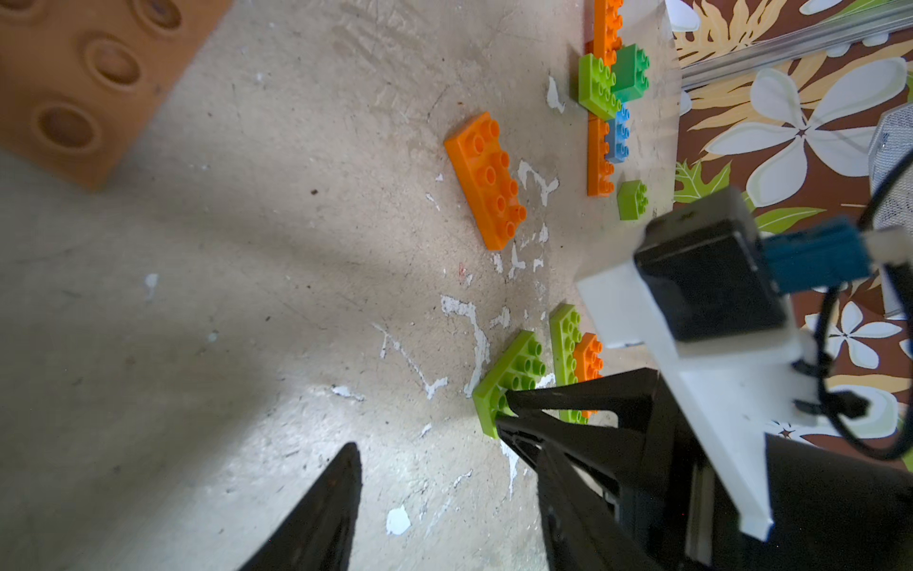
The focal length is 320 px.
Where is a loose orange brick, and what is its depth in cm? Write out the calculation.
Location: (487, 180)
Edges: (466, 123), (513, 238)
Size in pixels = sqrt((513 - 466)^2 + (238 - 123)^2) = 124 px
Actual size ≈ 6.3 cm
Depth = focal length * actual size / size in pixels = 320 * 6.3 / 124 = 16.3 cm
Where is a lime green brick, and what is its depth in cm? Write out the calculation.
Location: (514, 376)
Edges: (479, 422), (538, 342)
Size in pixels = sqrt((538 - 479)^2 + (422 - 342)^2) = 99 px
Actual size ≈ 6.2 cm
Depth = focal length * actual size / size in pixels = 320 * 6.2 / 99 = 20.0 cm
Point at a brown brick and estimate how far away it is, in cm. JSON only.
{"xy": [74, 84], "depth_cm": 6.6}
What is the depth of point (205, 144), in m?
0.09
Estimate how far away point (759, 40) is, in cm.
61.3
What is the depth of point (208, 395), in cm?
9.4
